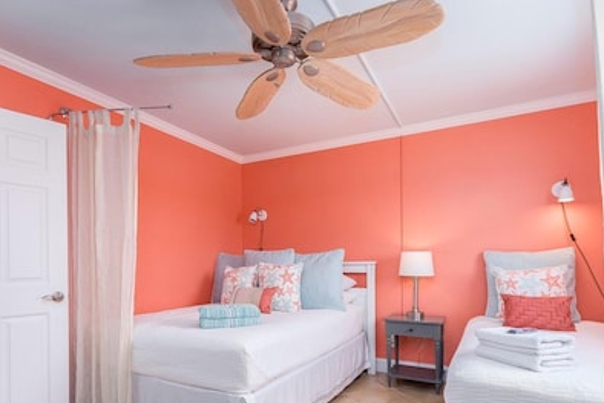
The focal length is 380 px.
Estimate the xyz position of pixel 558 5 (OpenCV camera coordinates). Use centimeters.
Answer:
(133, -100, 222)

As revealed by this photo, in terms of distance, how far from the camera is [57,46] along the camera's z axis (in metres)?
2.39

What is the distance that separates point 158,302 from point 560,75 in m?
3.71

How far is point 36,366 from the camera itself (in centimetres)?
214

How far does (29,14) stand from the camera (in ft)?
6.86

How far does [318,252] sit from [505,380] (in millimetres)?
2688

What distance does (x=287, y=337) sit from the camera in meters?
2.29

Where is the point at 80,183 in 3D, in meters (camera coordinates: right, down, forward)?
(-1.53, -0.11, 2.55)

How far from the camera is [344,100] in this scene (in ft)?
7.59

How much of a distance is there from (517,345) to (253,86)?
1.83 meters

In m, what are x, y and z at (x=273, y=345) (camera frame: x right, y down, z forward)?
(-0.18, 0.86, 2.14)

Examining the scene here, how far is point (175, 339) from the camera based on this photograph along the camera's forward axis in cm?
216

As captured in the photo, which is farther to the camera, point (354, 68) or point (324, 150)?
point (324, 150)

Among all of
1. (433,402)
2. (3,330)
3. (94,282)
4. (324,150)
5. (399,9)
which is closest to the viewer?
(399,9)

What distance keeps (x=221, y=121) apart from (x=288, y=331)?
2160 millimetres

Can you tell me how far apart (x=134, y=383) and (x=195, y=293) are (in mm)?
1561

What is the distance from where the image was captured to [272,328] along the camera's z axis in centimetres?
231

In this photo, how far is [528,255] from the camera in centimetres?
317

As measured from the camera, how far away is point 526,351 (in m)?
1.67

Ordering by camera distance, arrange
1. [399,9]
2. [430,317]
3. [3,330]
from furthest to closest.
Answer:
1. [430,317]
2. [3,330]
3. [399,9]

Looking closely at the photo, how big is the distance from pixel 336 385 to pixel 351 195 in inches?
77.7

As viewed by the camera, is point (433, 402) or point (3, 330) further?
point (433, 402)

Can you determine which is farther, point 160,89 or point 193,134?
point 193,134
